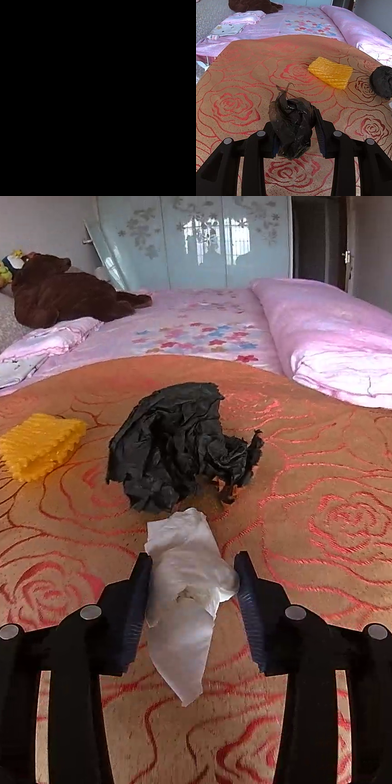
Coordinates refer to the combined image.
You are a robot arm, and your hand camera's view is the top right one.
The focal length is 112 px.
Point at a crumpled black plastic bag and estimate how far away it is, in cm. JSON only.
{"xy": [293, 128], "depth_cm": 7.8}
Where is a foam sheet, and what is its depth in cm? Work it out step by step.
Pixel: (331, 72)
Edges: (310, 64), (349, 79)
Apparent span = sqrt((349 - 310)^2 + (79 - 64)^2) = 42 px
Real span: about 7.6 cm
Distance = focal length * real span / apparent span = 112 * 7.6 / 42 = 20.3 cm
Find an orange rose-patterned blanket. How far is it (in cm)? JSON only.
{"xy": [235, 77], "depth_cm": 18.1}
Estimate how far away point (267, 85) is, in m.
0.181
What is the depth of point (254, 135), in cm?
7.1
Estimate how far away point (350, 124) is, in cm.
15.2
